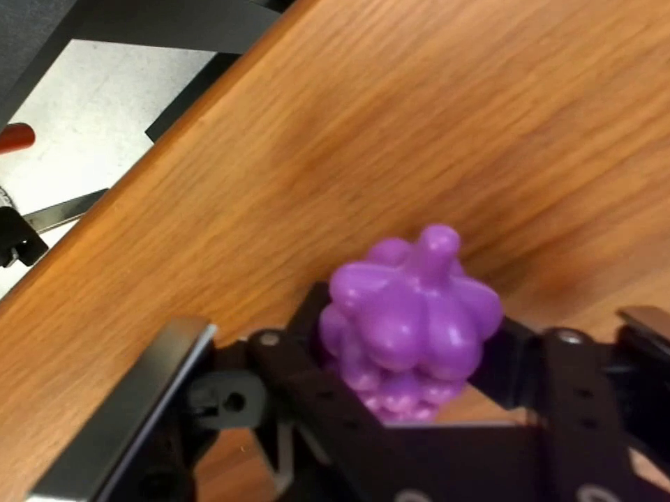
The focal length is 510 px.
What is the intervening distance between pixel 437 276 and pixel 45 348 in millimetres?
164

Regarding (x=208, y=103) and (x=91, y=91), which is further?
(x=91, y=91)

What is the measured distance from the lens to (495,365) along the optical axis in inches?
4.22

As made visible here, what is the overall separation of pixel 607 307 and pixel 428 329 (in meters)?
0.07

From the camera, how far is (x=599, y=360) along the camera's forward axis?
0.12 meters

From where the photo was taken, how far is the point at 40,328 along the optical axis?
0.20 metres

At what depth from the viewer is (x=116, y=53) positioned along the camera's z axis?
935 mm

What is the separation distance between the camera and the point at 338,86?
0.15m

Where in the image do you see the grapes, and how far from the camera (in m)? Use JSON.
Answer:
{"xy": [412, 323], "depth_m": 0.122}

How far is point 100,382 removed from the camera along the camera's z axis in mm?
201

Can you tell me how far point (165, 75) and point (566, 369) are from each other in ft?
3.17

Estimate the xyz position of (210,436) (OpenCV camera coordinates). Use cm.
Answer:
(-2.3, 3.4, 9.2)

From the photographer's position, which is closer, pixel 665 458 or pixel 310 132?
pixel 665 458

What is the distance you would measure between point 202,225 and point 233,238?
1.2 cm

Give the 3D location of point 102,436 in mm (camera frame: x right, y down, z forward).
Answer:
(-41, 33, 87)

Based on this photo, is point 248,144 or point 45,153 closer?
point 248,144

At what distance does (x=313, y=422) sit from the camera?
9.0 cm

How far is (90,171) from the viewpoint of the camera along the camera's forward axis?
40.77 inches
